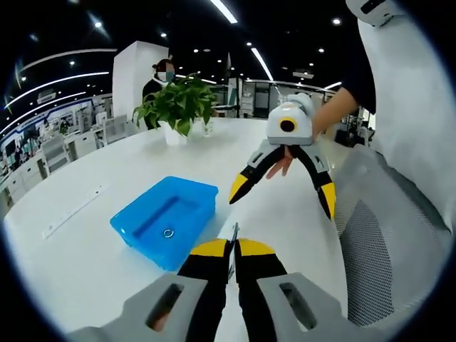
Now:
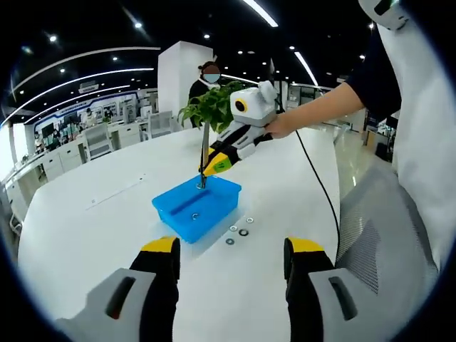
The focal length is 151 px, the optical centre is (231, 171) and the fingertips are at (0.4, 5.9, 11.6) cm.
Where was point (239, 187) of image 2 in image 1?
[215, 189]
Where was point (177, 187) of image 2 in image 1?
[139, 197]
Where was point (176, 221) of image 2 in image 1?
[144, 244]
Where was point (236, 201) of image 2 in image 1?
[214, 206]
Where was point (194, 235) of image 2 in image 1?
[173, 259]
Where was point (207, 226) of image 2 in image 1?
[187, 244]
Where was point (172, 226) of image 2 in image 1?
[141, 251]
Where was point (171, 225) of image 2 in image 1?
[140, 250]
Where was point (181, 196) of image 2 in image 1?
[145, 209]
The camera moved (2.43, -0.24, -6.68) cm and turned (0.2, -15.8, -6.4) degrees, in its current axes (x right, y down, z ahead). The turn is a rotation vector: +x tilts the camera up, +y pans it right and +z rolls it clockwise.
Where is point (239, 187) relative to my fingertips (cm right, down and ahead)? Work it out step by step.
Same point in image 1: (215, 189)
Lens distortion: small
With the camera's turn undone = (215, 189) rotated by (-0.2, 15.8, 6.4) degrees = (255, 190)
Disparity in x = 255 - 239 = 16 px
Pixels from centre = 255 - 231 = 24 px
Depth = (focal length * move right - pixels from centre * move ahead) / disparity = (151 * 2.43 - 24 * (-6.68)) / 16 = (366.93 - (-160.32)) / 16 = 527.25 / 16 = 33.0 cm
Right of the camera: about 1.9 cm
Down from the camera: about 3.5 cm
Offset = (right, down, depth) - fingertips = (1.9, 3.5, 33.0) - (0.4, 5.9, 11.6) = (1.5, -2.4, 21.4) cm
If I closed now, would that point be between the fingertips? no
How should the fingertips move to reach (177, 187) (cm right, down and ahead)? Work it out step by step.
Same point in image 1: (139, 197)
Lens distortion: too large to triangulate
Depth: about 32.8 cm
Right of the camera: about -12.2 cm
Down from the camera: about 3.5 cm
Offset = (right, down, depth) - fingertips = (-12.2, 3.5, 32.8) - (0.4, 5.9, 11.6) = (-12.6, -2.4, 21.2) cm
If I closed now, would that point be between the fingertips? no
